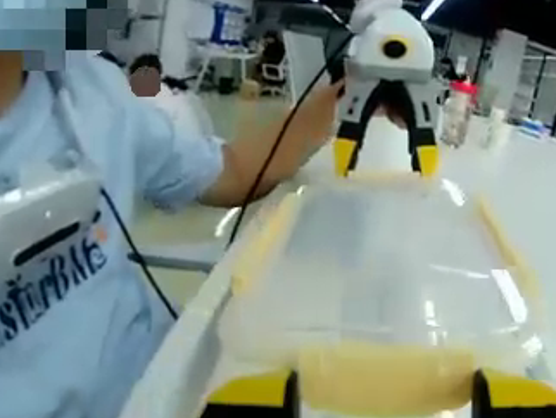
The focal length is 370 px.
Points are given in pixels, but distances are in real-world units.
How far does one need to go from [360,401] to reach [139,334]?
31.3cm

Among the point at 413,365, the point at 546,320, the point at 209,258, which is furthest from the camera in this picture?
the point at 209,258

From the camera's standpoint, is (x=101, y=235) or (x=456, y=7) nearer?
(x=101, y=235)

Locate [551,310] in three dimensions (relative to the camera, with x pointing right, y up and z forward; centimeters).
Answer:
(24.5, -9.6, 25.4)

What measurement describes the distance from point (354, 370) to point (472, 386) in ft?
0.13

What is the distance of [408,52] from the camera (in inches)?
11.80

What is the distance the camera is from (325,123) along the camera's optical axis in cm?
45.7

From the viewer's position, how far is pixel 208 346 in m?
0.22

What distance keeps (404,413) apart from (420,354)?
0.074 feet

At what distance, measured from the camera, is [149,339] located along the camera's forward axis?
36.7 cm

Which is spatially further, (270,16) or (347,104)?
(270,16)

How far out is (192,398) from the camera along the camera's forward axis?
18.6cm

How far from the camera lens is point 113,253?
0.37 metres

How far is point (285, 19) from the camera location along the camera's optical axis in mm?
5973

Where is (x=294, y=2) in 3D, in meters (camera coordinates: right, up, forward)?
(0.065, 3.747, 5.911)

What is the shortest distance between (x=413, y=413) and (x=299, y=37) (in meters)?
1.62

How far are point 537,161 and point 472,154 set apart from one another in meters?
0.28

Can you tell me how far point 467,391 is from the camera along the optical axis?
99 mm

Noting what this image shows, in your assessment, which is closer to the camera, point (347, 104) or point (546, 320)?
point (546, 320)

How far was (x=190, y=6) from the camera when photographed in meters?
5.20

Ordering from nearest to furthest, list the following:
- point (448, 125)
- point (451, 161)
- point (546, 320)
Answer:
1. point (546, 320)
2. point (451, 161)
3. point (448, 125)

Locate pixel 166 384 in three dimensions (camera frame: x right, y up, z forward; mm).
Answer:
(-73, -100, 193)

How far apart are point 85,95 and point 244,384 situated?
371 millimetres
